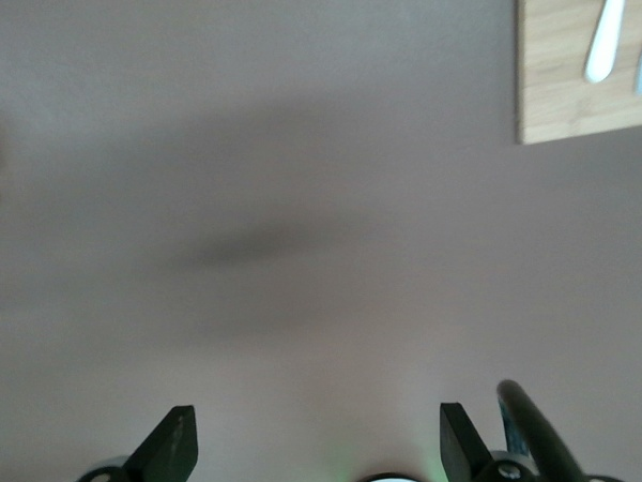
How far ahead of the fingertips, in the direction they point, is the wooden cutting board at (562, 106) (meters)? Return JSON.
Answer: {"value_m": 0.255}
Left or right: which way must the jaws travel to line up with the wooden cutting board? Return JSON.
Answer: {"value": "right"}
